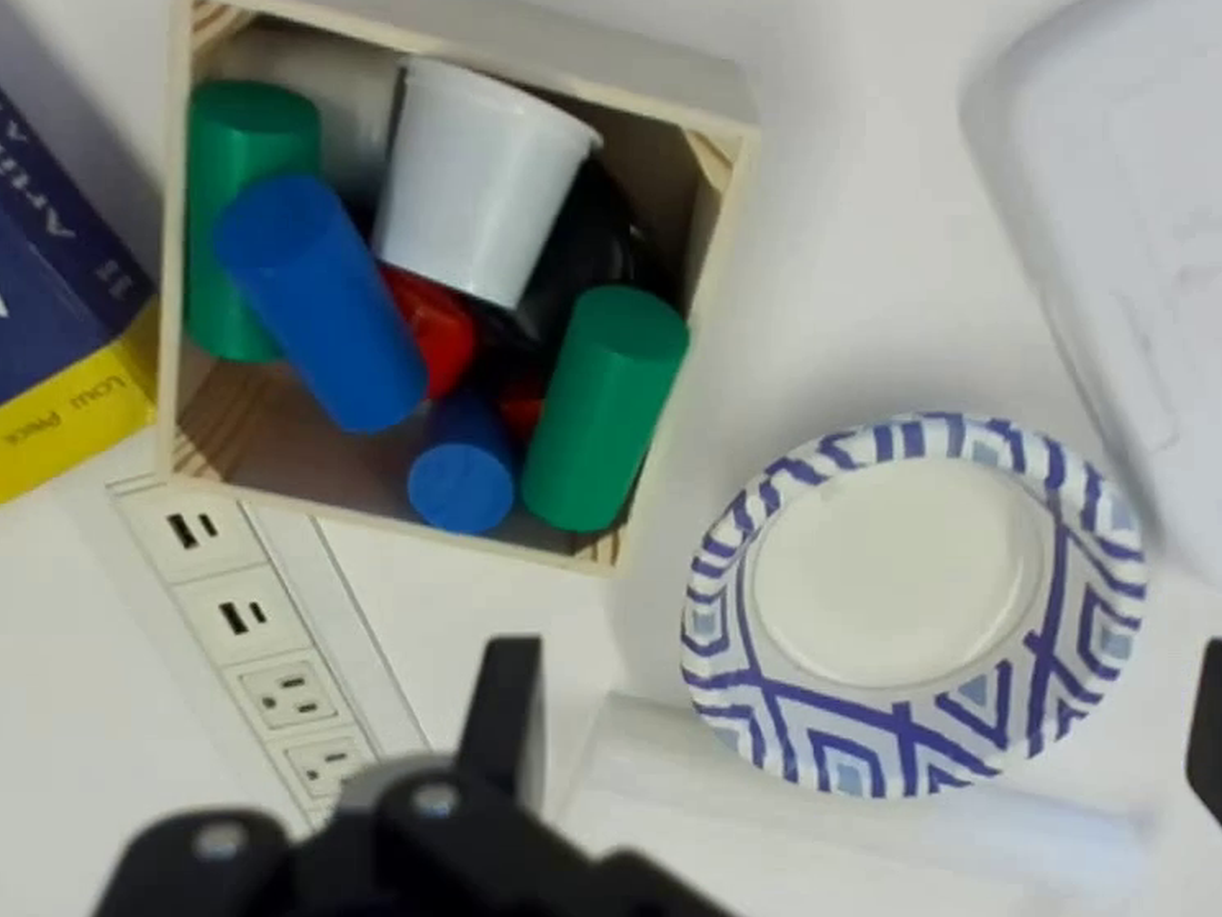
### What would you say the width of the patterned bowl located at (893, 583) is in cm? Tell me briefly.
14.6 centimeters

### Which is farther away in this picture, the white cup located at (486, 184) or the patterned bowl located at (893, 583)? Tell me briefly.
I think the patterned bowl.

### Report the depth value at the open wooden box located at (466, 27). I need it in cm. Tell me briefly.
About 28.0 centimeters from the camera.

